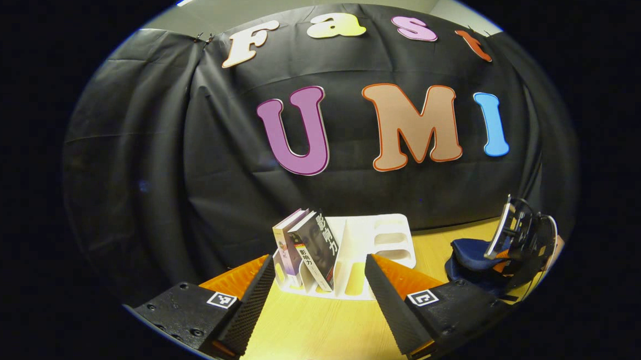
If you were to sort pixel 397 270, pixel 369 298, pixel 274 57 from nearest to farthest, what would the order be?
pixel 397 270
pixel 369 298
pixel 274 57

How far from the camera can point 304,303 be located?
1.278 ft

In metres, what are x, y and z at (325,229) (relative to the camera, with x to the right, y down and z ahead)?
(0.015, 0.175, 0.529)

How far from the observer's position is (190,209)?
23.36 inches

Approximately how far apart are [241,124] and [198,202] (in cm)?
41.9

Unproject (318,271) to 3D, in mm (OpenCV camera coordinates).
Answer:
(-5, 279, 412)

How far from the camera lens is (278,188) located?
2.285ft

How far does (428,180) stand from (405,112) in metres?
0.28

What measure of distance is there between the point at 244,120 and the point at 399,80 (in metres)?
0.62

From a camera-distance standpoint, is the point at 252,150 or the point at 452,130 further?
the point at 252,150

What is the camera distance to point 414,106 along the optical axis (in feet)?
1.54

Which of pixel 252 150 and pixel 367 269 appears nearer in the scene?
pixel 367 269

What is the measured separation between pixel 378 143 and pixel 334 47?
467 mm

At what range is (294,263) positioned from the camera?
438 mm

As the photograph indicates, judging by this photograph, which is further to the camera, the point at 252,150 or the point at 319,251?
the point at 252,150

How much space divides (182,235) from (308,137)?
0.69 metres

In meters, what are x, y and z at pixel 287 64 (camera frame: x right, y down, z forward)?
(-0.131, -0.520, 0.549)

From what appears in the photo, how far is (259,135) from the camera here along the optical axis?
0.66 meters

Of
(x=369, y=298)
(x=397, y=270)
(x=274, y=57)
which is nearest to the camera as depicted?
(x=397, y=270)

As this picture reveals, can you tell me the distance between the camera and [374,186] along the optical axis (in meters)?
0.59

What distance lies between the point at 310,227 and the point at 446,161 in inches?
20.79

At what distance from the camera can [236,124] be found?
636mm

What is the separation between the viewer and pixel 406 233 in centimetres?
41.6
